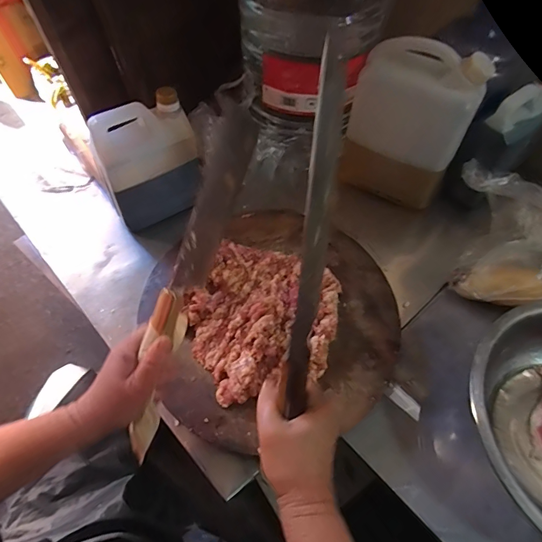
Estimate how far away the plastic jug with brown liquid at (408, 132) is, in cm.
70.7
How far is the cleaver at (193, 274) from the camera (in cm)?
38.4
